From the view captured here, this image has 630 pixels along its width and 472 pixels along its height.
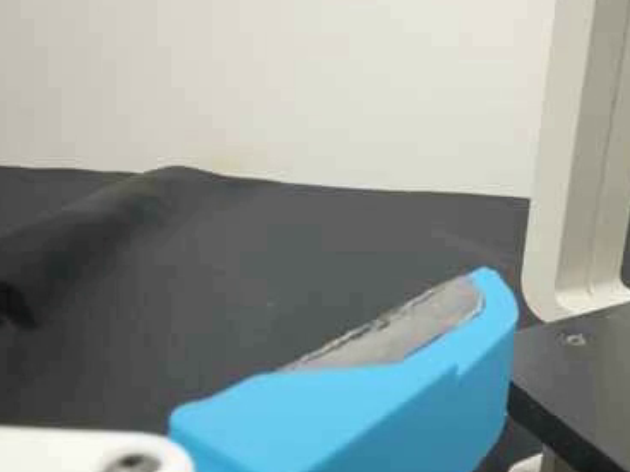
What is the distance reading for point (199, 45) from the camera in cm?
117.9

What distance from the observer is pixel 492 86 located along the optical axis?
111.7 cm

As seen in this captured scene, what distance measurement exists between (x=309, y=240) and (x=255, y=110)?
34.7cm

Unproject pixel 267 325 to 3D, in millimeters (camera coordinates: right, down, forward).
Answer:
(-43, 85, 722)

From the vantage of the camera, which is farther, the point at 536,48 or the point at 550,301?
the point at 536,48

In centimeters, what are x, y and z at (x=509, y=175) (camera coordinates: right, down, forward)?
(31.1, -9.7, 116.5)

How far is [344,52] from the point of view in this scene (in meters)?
1.136

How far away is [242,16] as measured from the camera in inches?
45.23

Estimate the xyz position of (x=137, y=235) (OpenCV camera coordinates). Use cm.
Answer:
(-20.7, -0.2, 91.7)

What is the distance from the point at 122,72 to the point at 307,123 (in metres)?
0.303

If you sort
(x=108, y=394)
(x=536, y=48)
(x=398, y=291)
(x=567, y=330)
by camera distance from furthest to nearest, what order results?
(x=536, y=48)
(x=398, y=291)
(x=108, y=394)
(x=567, y=330)

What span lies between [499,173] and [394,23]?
0.290 meters

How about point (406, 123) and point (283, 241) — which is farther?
point (406, 123)

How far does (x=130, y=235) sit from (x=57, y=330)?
0.721 ft

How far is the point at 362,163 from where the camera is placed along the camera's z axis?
1.200 meters

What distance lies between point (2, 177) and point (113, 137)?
0.178 metres

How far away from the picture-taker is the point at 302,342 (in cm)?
68.9

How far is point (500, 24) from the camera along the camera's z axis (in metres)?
1.080

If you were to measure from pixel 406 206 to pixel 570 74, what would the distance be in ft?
2.615

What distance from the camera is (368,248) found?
0.910 m

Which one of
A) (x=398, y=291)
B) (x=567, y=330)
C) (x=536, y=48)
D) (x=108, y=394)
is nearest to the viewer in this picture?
(x=567, y=330)

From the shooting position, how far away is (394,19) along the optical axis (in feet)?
3.626

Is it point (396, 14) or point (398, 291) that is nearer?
point (398, 291)
